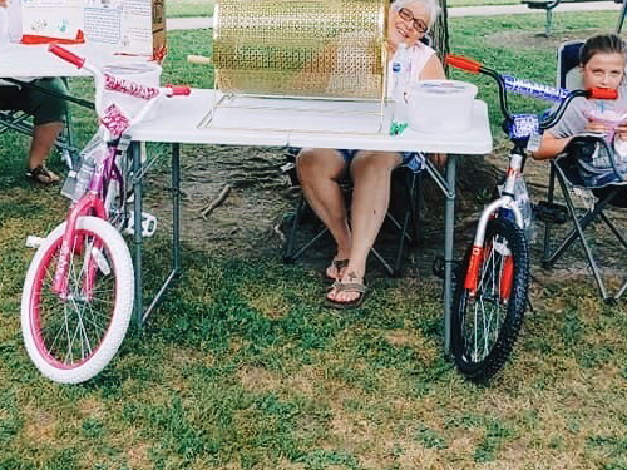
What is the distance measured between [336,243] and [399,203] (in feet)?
1.38

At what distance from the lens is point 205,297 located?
4095 millimetres

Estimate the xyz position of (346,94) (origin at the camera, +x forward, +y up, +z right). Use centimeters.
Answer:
(371, 48, 11)

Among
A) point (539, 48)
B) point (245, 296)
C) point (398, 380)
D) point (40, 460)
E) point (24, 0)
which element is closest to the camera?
point (40, 460)

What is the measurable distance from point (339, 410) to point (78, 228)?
39.3 inches

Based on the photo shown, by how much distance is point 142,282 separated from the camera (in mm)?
4021

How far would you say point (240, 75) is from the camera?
3770 millimetres

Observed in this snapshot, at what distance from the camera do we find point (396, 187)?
15.3 ft

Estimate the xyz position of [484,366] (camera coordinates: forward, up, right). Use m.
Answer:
(3.39, -0.40, 0.53)

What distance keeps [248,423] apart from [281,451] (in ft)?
0.57

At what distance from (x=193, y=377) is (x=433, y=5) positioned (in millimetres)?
1681

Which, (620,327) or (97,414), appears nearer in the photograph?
(97,414)

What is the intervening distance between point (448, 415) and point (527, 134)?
1005 millimetres

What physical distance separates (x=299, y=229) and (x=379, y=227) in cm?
77

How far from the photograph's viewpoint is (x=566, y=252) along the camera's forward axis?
473 centimetres

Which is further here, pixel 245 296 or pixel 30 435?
pixel 245 296

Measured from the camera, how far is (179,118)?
12.3 ft

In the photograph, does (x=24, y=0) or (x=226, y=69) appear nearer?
(x=226, y=69)

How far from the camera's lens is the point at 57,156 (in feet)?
19.6

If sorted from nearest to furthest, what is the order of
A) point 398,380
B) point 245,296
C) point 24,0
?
1. point 398,380
2. point 245,296
3. point 24,0

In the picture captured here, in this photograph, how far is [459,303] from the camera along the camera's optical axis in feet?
11.6

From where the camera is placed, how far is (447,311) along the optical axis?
365cm

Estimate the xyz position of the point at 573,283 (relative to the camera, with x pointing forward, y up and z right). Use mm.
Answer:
(4343, -190, 1027)
